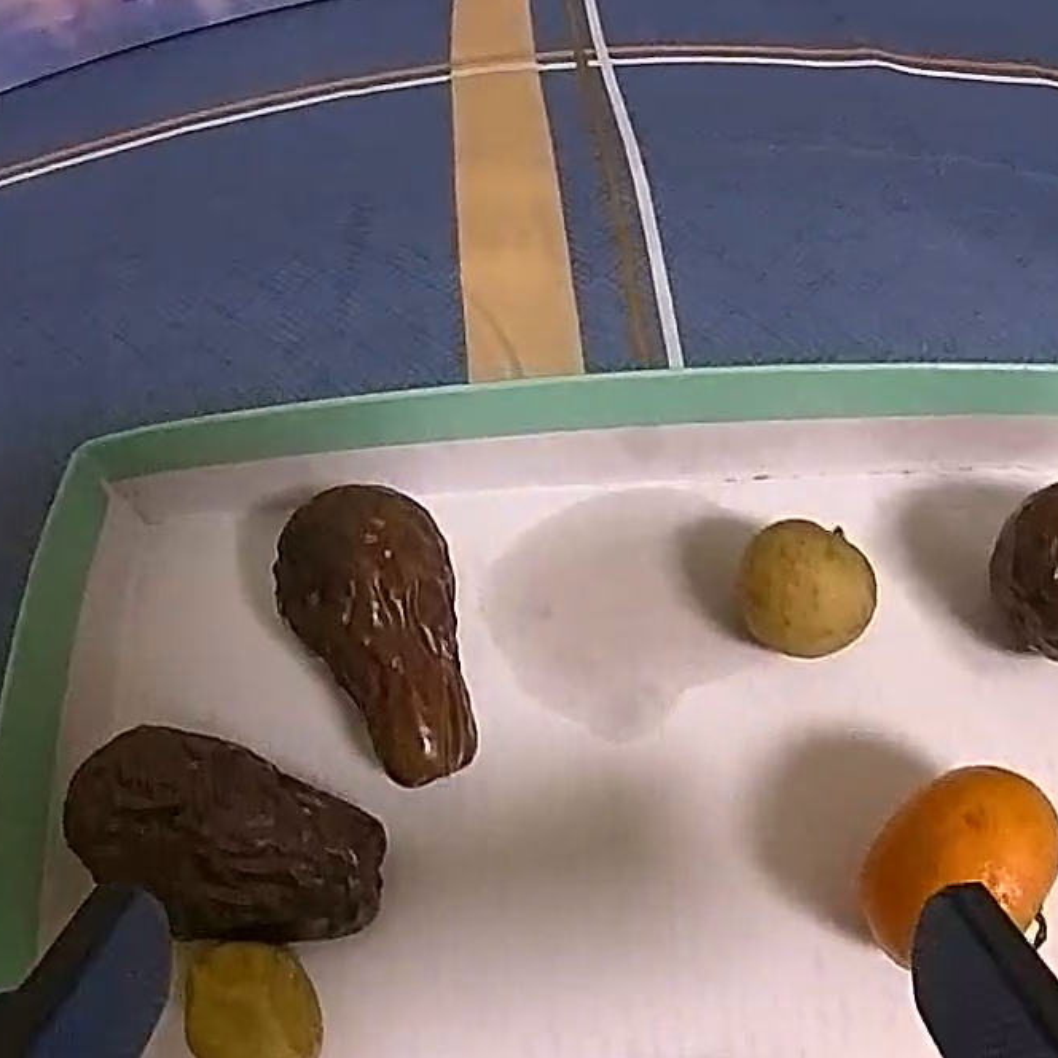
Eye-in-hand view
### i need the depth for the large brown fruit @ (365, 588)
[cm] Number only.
16.1

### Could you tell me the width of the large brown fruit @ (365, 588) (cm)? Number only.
2.6

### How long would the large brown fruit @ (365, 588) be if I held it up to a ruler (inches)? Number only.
2.0

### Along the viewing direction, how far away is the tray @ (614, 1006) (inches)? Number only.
6.1

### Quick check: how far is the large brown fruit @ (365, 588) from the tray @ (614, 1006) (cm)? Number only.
8.2

